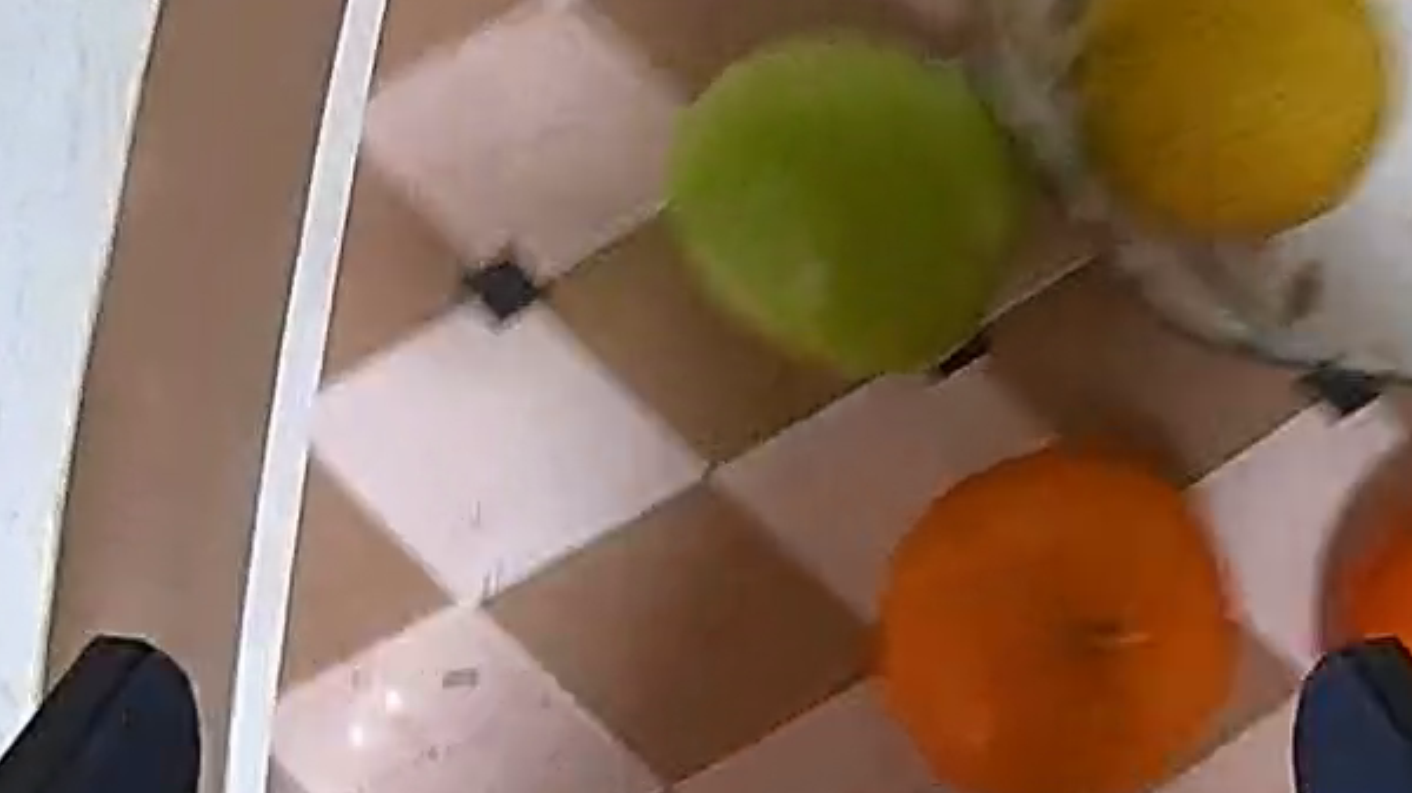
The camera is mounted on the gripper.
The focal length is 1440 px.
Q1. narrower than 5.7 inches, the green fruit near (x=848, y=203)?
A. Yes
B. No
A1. A. Yes

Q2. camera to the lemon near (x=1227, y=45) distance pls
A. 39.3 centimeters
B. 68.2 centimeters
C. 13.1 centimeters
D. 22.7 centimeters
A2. D. 22.7 centimeters

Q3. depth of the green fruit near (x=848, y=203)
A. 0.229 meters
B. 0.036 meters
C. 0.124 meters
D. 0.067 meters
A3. A. 0.229 meters

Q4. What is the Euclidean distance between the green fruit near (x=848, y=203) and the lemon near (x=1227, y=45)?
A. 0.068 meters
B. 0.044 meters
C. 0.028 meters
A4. A. 0.068 meters

